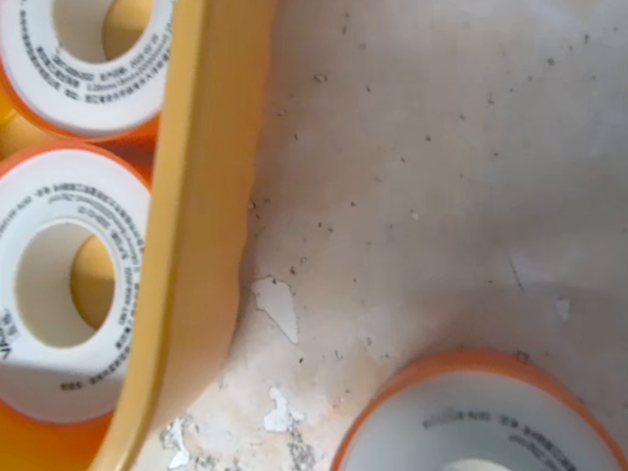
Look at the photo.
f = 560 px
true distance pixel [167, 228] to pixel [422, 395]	0.070 m.
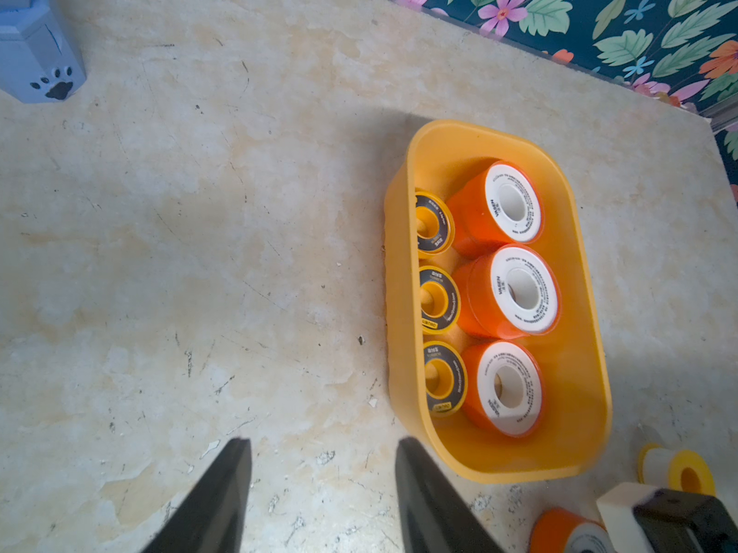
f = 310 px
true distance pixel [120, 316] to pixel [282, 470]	0.149 m.
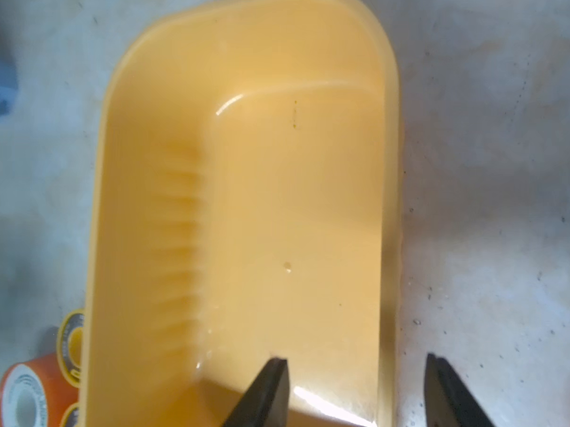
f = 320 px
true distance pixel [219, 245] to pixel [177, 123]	0.076 m.
